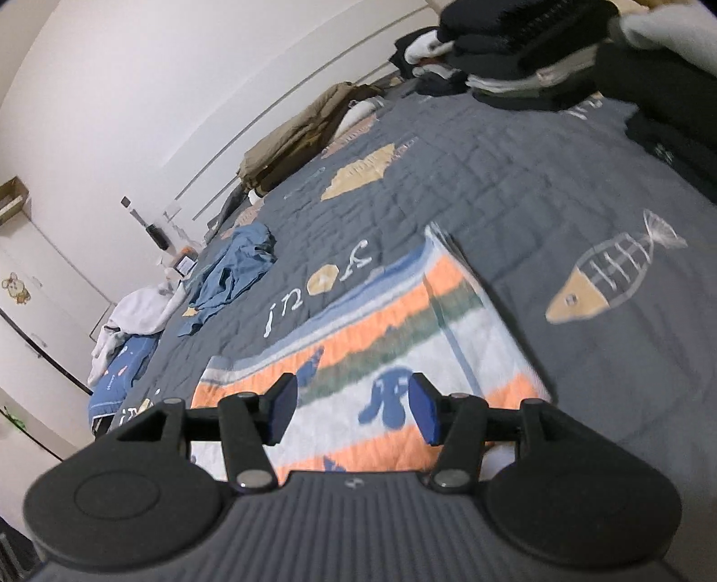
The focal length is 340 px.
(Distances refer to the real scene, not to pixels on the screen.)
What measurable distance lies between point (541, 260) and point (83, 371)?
2.365m

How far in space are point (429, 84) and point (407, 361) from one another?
3.097ft

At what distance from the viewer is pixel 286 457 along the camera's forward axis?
0.265 meters

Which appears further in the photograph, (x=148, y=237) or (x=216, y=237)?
(x=148, y=237)

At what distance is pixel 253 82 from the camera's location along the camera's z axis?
135.6 centimetres

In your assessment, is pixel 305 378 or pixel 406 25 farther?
pixel 406 25

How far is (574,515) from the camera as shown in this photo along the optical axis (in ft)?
0.124

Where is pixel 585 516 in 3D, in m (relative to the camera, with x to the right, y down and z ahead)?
(0.038, 0.037, 0.037)

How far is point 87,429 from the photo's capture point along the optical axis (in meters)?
1.408

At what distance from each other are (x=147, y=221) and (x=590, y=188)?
215.9cm

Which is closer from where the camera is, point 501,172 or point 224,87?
point 501,172

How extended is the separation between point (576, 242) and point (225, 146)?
168.9 centimetres

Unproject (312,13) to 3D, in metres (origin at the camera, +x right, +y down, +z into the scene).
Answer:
(-0.215, -1.341, 1.201)

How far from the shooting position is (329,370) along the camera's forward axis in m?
0.321

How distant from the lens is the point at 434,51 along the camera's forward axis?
0.686 metres

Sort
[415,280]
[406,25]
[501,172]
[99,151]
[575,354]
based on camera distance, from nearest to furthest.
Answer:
[575,354]
[415,280]
[501,172]
[406,25]
[99,151]

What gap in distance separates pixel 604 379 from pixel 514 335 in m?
0.081

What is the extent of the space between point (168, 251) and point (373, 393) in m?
2.032

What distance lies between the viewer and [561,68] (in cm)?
34.8

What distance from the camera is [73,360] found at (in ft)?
4.988

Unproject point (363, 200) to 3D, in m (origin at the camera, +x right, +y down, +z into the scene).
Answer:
(0.009, -0.169, 0.618)

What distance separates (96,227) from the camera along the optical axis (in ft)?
5.635

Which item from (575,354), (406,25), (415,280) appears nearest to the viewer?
(575,354)
